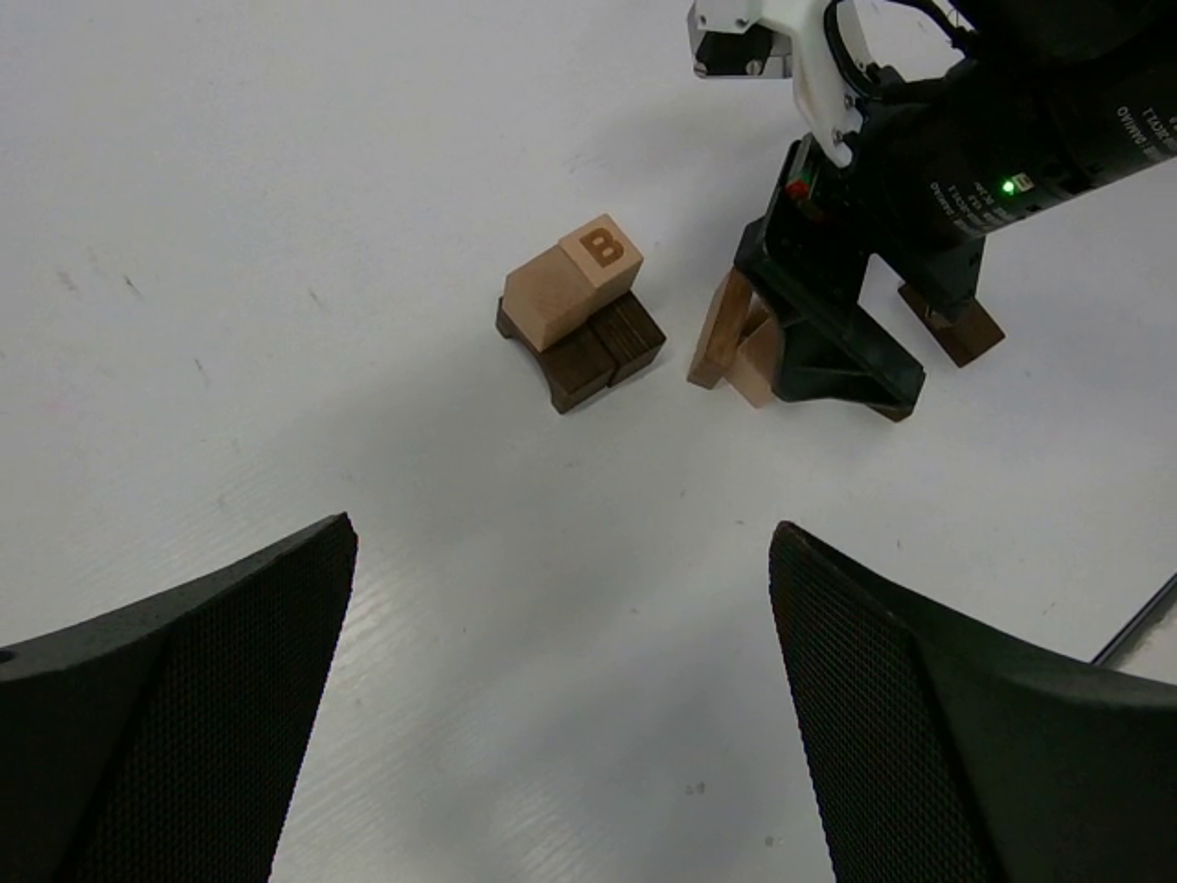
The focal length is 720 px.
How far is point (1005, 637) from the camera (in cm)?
8.6
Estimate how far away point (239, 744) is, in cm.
10.3
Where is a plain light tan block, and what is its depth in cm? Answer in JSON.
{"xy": [754, 366], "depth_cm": 36.7}
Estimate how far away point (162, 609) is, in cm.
9.5
